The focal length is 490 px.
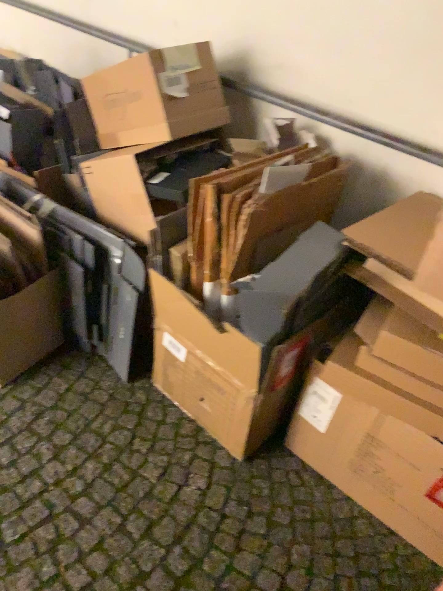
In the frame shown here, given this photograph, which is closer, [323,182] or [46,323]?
[323,182]

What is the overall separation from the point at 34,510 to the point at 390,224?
120cm

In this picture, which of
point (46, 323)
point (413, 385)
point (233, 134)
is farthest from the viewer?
point (233, 134)

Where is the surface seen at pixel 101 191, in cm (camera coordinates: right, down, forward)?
(-39, -32, 159)

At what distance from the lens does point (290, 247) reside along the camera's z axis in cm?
126

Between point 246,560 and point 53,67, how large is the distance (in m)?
2.20

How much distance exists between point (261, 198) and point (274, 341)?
1.13 feet

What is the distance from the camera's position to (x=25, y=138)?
1680 millimetres

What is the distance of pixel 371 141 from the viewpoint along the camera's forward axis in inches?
57.2

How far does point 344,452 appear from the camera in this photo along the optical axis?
137cm

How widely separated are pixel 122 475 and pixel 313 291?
769mm

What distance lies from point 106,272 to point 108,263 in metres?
0.04

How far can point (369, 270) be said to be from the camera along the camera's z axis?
119 cm

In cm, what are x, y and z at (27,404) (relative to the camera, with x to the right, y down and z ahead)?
(-62, 37, 157)

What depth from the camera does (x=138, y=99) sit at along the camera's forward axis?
151 cm

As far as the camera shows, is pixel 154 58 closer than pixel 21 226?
No

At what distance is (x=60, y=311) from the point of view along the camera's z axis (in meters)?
1.69

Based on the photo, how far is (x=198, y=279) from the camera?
129 cm

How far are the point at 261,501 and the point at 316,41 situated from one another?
4.45ft

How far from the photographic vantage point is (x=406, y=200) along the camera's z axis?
1331mm

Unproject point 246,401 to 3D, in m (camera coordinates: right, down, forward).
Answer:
(0.07, 0.31, 1.36)

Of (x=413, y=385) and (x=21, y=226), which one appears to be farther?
(x=21, y=226)

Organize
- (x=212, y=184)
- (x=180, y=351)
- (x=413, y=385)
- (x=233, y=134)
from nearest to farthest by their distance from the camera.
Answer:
(x=413, y=385)
(x=212, y=184)
(x=180, y=351)
(x=233, y=134)
